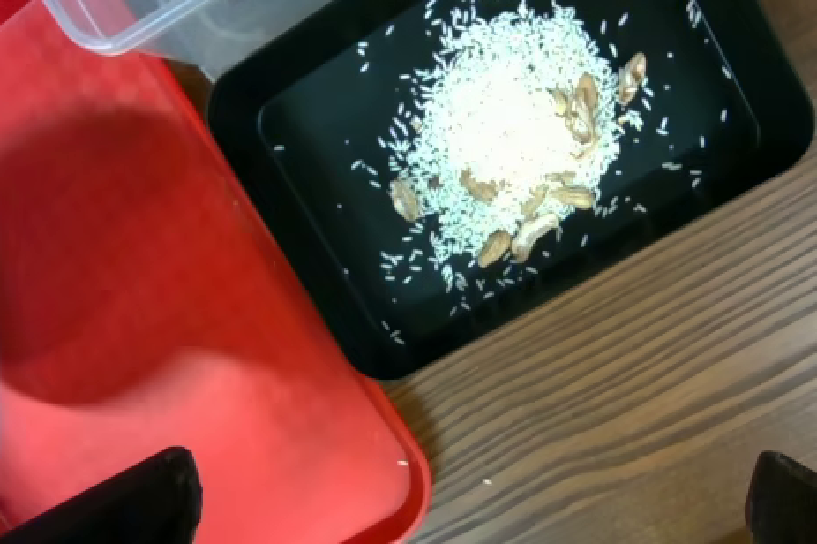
**Question:** What distance is the black tray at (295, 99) from the robot's fingertips? Answer in centimeters. Reply in plain English.
**Answer:** The gap is 29.1 centimeters.

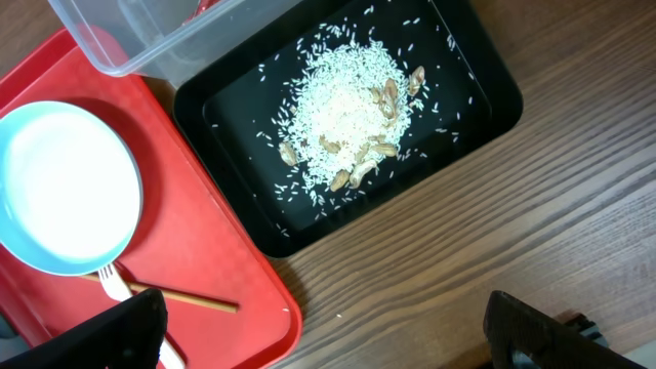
**Question:** What distance is the white fork from the robot's fingertips? Answer in centimeters. Reply in plain English.
**Answer:** The gap is 36.6 centimeters.

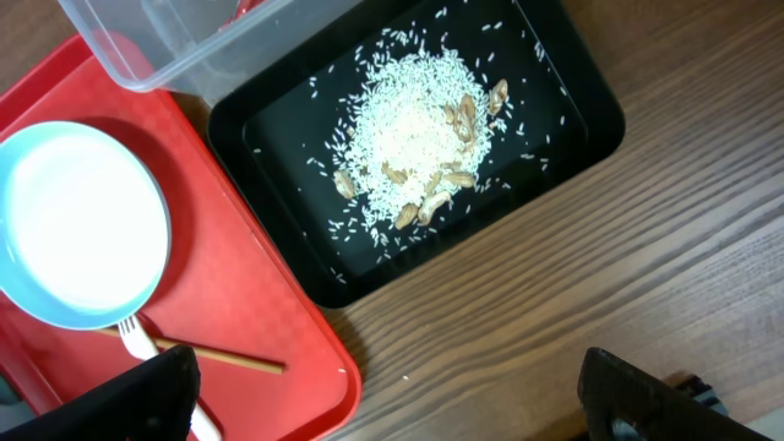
**Question:** What distance is the white fork from the robot's fingertips? Answer in centimeters. Reply in plain English.
**Answer:** The gap is 36.5 centimeters.

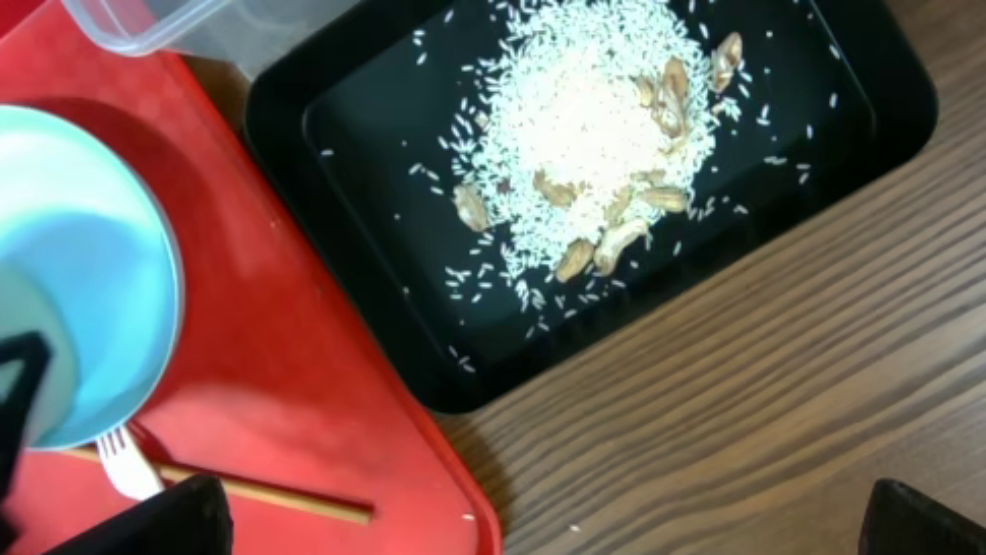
**Question:** What distance is the black tray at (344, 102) from the robot's fingertips? Answer in centimeters. Reply in plain English.
**Answer:** The gap is 29.1 centimeters.

